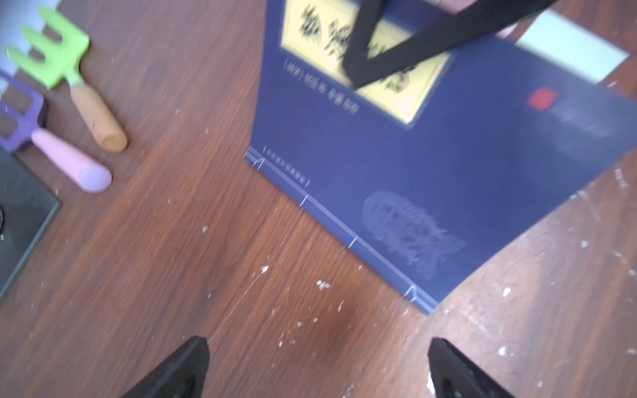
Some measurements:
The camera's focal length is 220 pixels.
left or right of the gripper, the wooden handle seen at (x=107, y=131)?
Options: right | left
Answer: left
How far is the wooden handle seen at (x=107, y=131) from the tool's pointing line, up or down, in the wrist camera image?
Options: 6 centimetres up | 6 centimetres down
Answer: 6 centimetres up
What's the fingertip-to-target distance if the target is the yellow note?
Options: 37 centimetres | 58 centimetres | 23 centimetres | 15 centimetres
Answer: 15 centimetres
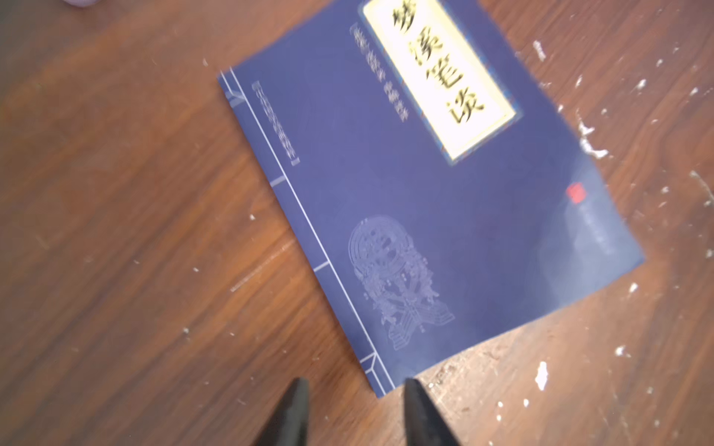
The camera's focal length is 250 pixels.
left or right of the gripper, the book?
Options: left | right
Answer: right
How far is the book from the tool's pointing line, up or down, in the wrist camera image?
Options: 5 centimetres up | 5 centimetres down
Answer: 5 centimetres up
